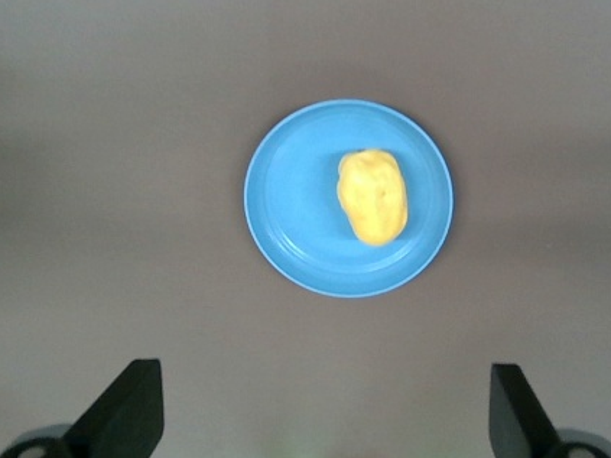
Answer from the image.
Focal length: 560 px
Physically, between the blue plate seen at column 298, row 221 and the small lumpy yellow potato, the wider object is the blue plate.
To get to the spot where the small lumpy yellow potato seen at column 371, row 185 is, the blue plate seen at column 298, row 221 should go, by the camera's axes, 7.2 centimeters right, 3.7 centimeters up and 6.1 centimeters back.
